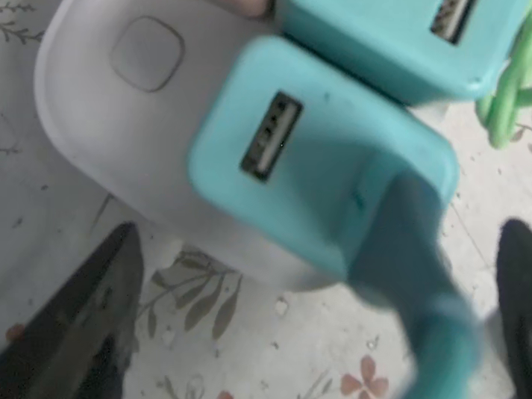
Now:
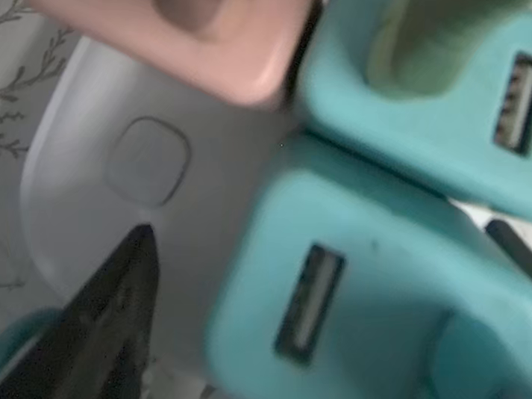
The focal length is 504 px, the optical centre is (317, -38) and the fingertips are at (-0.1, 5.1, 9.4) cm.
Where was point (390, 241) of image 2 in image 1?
[339, 95]
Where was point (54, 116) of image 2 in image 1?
[71, 2]
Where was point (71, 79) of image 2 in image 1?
out of view
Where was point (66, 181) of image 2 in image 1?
[76, 60]
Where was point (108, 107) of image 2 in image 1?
[117, 2]
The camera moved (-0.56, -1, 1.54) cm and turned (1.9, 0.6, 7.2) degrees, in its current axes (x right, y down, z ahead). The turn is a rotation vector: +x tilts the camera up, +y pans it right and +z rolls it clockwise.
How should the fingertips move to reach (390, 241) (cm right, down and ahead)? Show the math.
In image 1: (339, 95)
Lens distortion: small
With the camera's turn undone = (339, 95) rotated by (-1.9, -0.6, -7.2) degrees = (352, 109)
Disparity in y = 109 - 241 = -132 px
Pixels from centre = 109 - (-38) = 147 px
Depth = (focal length · move down - pixels from centre · move ahead) / disparity = (504 · (-1) - 147 · 1.54) / (-132) = (-504 - 226.38) / (-132) = -730.38 / (-132) = 5.5 cm
Right of the camera ≈ 0.8 cm
Down from the camera ≈ 2.9 cm
Offset = (right, down, depth) - fingertips = (0.8, 2.9, 5.5) - (-0.1, 5.1, 9.4) = (0.9, -2.2, -3.9) cm
Would closing now pinch that exact spot? no
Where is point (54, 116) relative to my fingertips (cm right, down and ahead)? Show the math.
In image 1: (71, 2)
Lens distortion: small, but non-square pixels can throw off triangulation
Depth by eye ≈ 10.6 cm
Right of the camera ≈ -5.6 cm
Down from the camera ≈ 3.0 cm
Offset = (right, down, depth) - fingertips = (-5.6, 3.0, 10.6) - (-0.1, 5.1, 9.4) = (-5.5, -2.1, 1.2) cm
Would closing now pinch that exact spot? no
